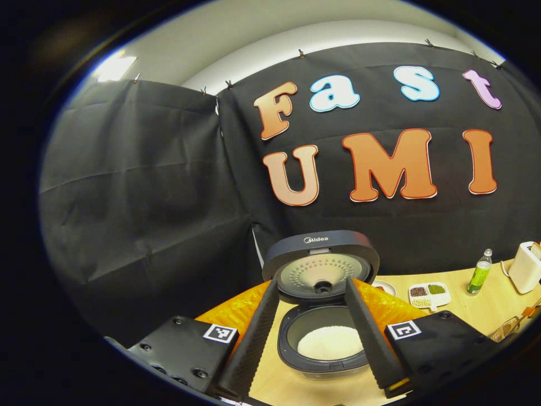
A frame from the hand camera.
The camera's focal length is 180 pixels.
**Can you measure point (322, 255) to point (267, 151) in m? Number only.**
0.754

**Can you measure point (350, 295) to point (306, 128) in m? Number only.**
0.791

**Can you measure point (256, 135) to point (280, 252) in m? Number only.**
0.844

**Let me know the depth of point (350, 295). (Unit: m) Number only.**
0.111

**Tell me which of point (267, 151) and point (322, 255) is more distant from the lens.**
point (267, 151)

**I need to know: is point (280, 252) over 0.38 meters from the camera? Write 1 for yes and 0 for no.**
0

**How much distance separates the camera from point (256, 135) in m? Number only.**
0.934

